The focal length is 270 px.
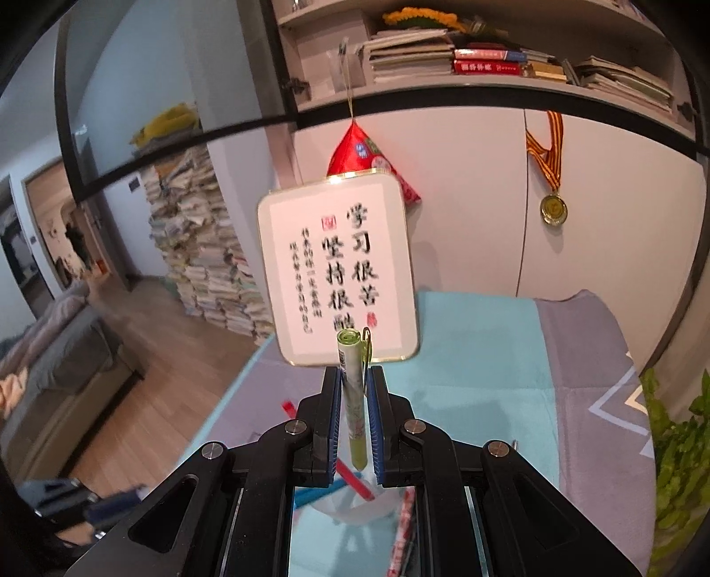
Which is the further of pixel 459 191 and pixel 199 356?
pixel 199 356

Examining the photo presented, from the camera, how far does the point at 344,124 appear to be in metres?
0.495

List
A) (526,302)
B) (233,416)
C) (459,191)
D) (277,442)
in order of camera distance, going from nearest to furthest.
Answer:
1. (277,442)
2. (233,416)
3. (526,302)
4. (459,191)

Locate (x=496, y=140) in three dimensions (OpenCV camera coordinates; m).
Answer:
(0.271, -0.308, 0.396)

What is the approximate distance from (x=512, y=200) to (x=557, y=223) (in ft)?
0.347

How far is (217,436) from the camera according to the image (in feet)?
0.967

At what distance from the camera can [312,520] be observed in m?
0.202

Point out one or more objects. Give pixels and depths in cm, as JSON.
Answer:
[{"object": "green pen", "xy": [353, 399], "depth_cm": 11.8}]

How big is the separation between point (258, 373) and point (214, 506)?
350mm

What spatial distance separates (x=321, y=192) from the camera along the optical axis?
321mm

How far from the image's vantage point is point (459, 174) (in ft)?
1.550

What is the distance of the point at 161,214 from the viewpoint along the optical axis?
41.61 inches

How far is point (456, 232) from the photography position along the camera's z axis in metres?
0.552

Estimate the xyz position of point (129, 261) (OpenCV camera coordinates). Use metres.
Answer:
(-2.705, -0.504, 2.476)

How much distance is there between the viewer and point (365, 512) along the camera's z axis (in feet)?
0.520

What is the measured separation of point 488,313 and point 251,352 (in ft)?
3.554

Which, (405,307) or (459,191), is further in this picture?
(459,191)

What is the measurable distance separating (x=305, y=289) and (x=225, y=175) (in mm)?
524
